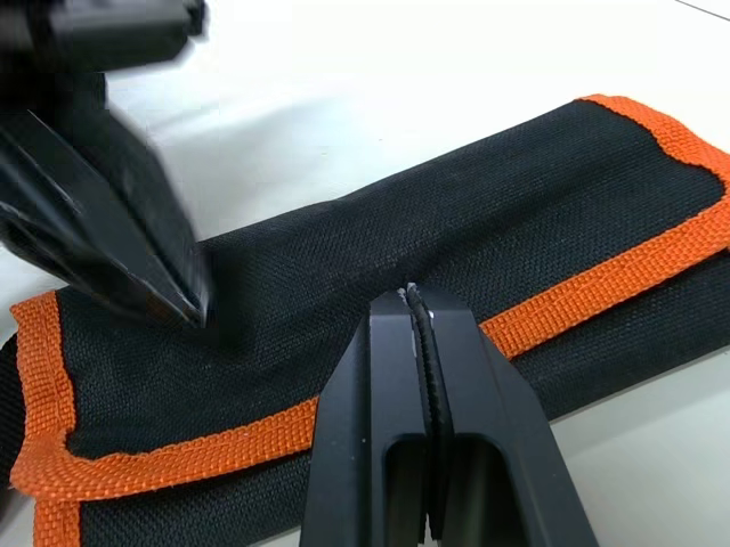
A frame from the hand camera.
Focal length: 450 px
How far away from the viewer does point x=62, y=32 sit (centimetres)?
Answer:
approx. 9.8cm
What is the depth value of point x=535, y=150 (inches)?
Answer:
approx. 4.9in
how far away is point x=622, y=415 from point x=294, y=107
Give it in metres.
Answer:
approx. 0.156m
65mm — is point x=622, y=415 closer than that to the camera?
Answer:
no
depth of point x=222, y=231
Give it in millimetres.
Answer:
approx. 133mm
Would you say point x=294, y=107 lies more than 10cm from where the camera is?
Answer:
yes
